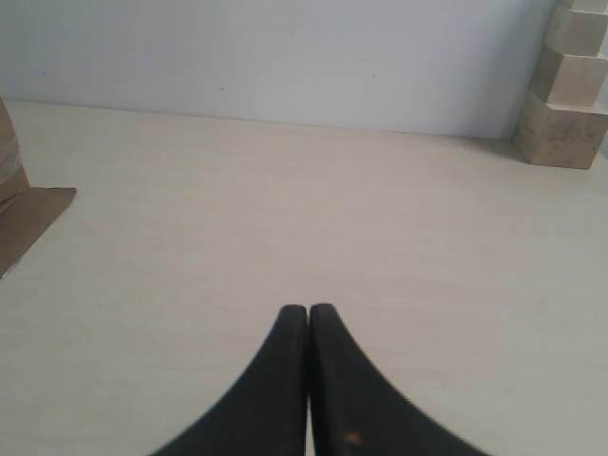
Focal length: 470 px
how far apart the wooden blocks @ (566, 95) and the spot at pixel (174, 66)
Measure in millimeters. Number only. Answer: 517
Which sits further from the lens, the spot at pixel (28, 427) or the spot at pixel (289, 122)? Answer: spot at pixel (289, 122)
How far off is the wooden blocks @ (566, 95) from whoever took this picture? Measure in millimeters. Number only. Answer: 595
